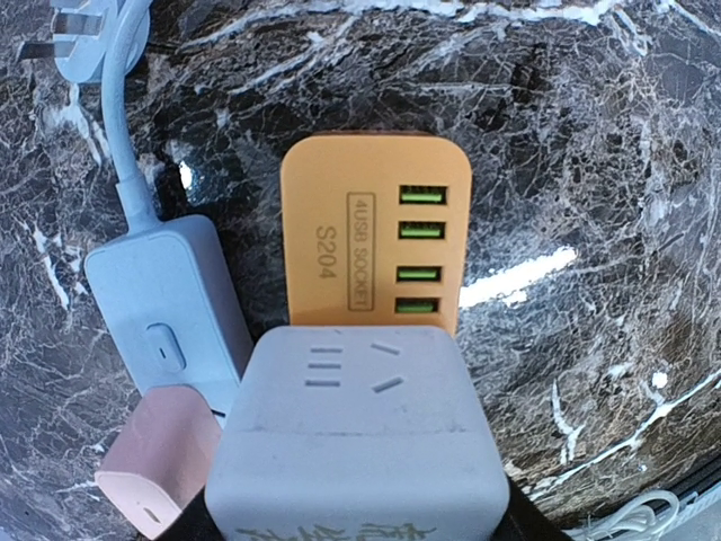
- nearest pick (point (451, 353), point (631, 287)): Point (451, 353)
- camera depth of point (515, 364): 0.153 metres
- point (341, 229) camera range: 0.099 metres
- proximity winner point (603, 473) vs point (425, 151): Point (425, 151)
